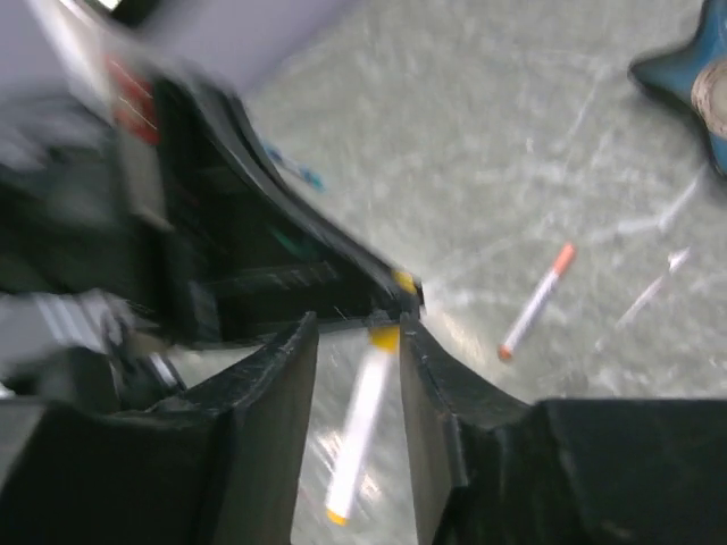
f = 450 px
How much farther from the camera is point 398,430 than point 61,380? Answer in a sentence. In this image, point 398,430 is behind point 61,380 by roughly 6.5 centimetres.
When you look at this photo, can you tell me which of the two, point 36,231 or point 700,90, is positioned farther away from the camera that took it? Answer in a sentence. Measured from the camera, the farther of point 36,231 and point 700,90 is point 700,90.
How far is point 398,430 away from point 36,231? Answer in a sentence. In the real scene, point 398,430 and point 36,231 are separated by 32.0 centimetres, point to point.
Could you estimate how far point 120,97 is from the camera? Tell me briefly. The photo places point 120,97 at a depth of 14.0 centimetres.
